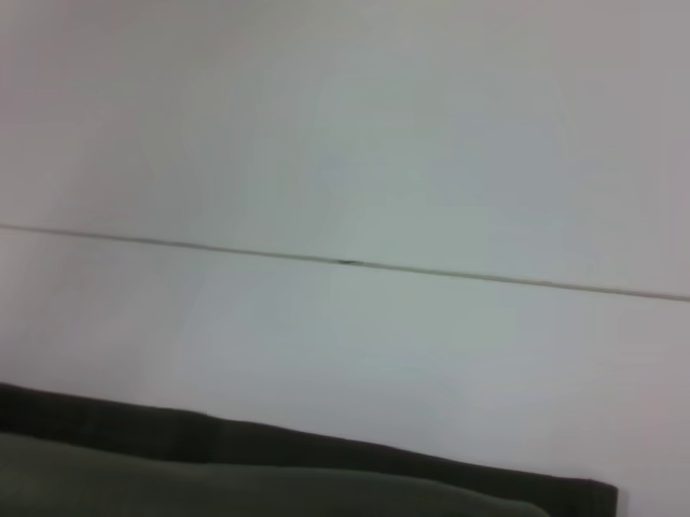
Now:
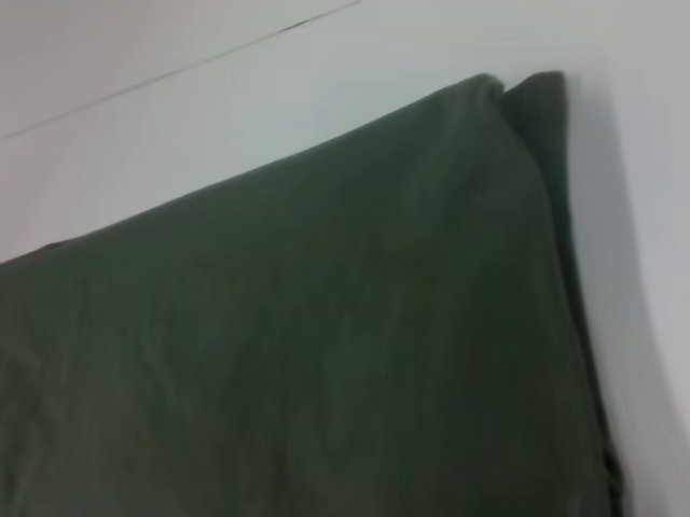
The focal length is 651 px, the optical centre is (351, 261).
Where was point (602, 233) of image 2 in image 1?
out of view
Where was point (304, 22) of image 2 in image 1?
[357, 264]
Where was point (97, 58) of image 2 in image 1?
[110, 186]
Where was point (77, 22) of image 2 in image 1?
[93, 129]
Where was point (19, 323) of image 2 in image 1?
out of view
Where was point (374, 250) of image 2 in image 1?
out of view
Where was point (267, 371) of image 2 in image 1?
out of view
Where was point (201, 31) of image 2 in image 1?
[240, 216]
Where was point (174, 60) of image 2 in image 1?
[202, 234]
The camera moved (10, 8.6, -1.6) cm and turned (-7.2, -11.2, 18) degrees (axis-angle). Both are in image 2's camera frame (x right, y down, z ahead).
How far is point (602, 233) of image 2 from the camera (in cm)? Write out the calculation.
Same point in image 1: out of view, so can't triangulate
Depth by eye ~ 24.0 cm
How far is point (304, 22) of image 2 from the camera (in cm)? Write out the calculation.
Same point in image 1: (357, 264)
Lens distortion: small
Without the rotation = (357, 264) rotated by (7.2, 11.2, -18) degrees = (472, 160)
Parallax in x = 472 - 304 = 168 px
Pixels from centre = 472 - 351 = 121 px
Depth = (focal length * move right - pixels from centre * move ahead) / parallax = (651 * 10 - 121 * (-1.6)) / 168 = (6510 - (-193.6)) / 168 = 6703.6 / 168 = 39.9 cm
